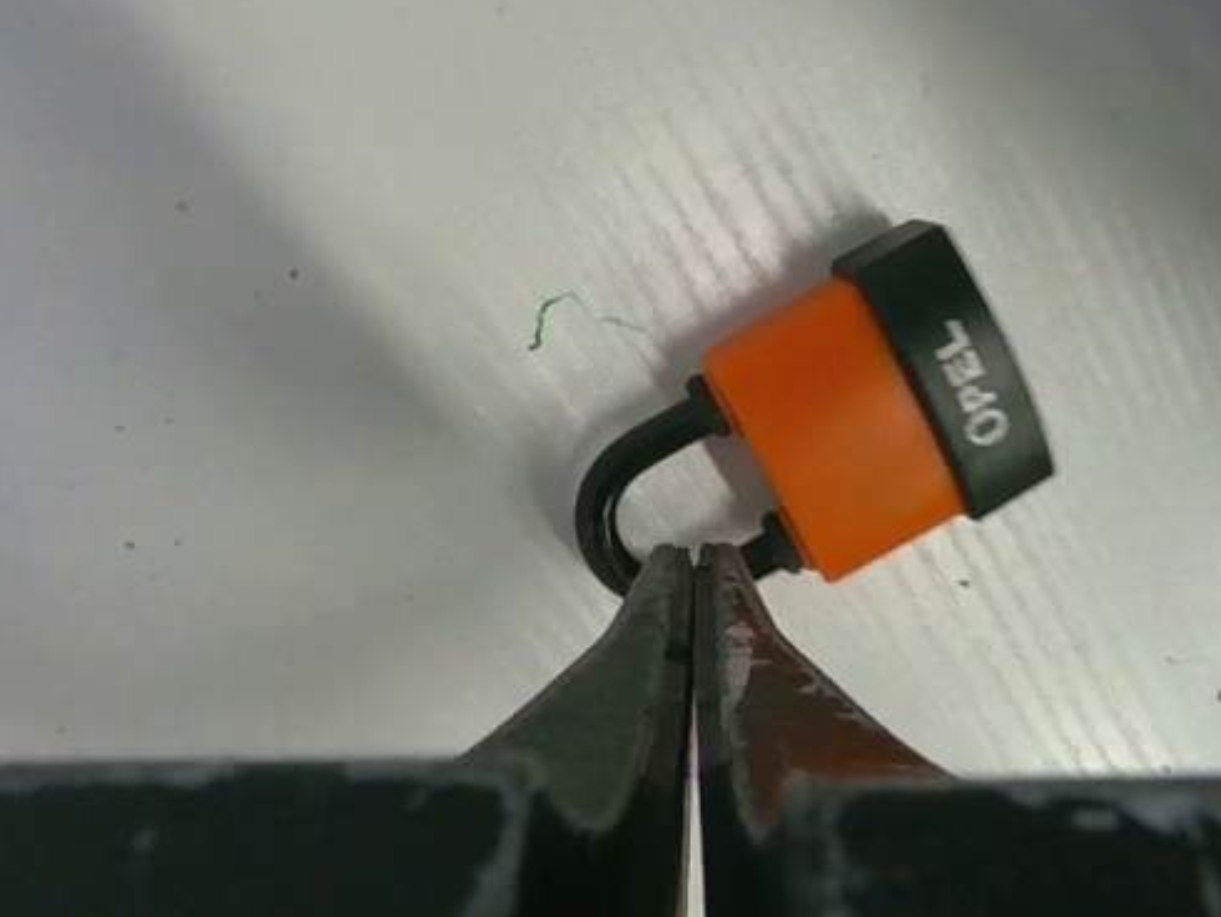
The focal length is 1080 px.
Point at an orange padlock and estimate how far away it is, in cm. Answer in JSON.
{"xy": [865, 387], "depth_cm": 15.8}
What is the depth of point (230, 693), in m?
0.17
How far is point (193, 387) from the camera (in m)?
0.16
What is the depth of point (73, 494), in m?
0.15
